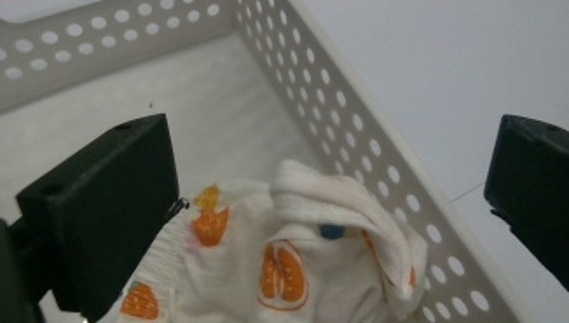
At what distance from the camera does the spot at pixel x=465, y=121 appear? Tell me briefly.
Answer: Close to 10.3 inches.
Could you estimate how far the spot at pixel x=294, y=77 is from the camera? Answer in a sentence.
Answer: The spot at pixel x=294, y=77 sits about 9.0 inches away.
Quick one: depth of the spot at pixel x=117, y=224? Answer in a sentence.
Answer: I'd estimate 3.1 inches.
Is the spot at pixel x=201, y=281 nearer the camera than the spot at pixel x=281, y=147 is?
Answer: Yep
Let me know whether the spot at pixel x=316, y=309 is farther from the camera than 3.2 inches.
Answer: Yep
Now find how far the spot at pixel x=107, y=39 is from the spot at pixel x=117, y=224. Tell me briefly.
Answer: 8.5 inches or so.
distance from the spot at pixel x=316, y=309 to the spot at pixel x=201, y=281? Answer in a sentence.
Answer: I get 2.3 inches.
